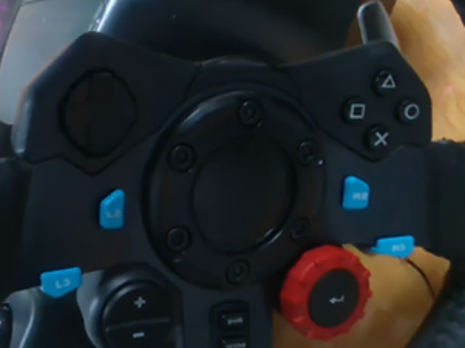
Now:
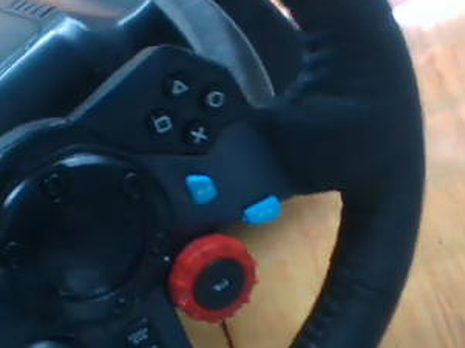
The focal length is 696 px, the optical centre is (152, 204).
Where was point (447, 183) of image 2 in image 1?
out of view
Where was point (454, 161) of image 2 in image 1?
out of view
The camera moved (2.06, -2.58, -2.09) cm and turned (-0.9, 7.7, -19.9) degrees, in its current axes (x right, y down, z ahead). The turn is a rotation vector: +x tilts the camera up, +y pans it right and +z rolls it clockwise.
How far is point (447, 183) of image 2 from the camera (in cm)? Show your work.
Match in image 1: out of view, so can't triangulate
Estimated depth ≈ 38.3 cm
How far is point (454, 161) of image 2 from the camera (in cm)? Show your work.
Match in image 1: out of view, so can't triangulate
Estimated depth ≈ 38.4 cm
